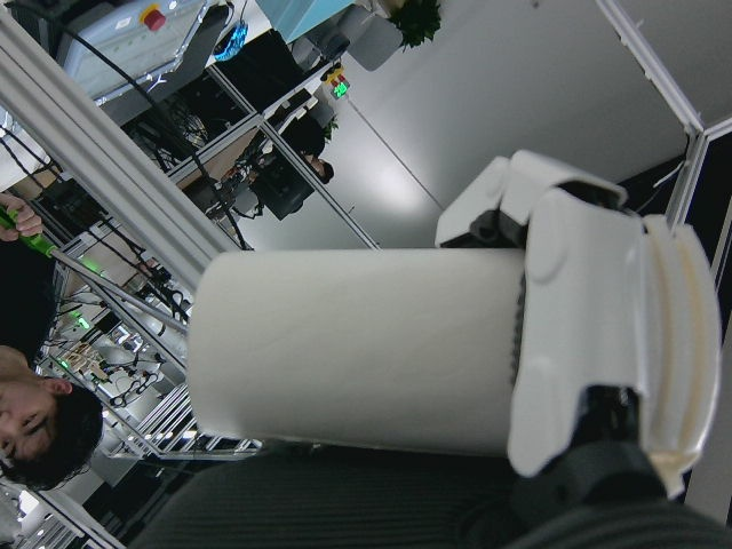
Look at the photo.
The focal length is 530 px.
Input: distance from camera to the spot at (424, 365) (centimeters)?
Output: Around 10.7 cm.
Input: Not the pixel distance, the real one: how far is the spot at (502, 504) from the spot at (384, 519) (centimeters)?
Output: Around 2.0 cm.
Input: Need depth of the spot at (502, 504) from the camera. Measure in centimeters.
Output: Around 9.1 cm.
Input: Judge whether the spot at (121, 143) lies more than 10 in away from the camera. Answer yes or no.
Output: Yes.
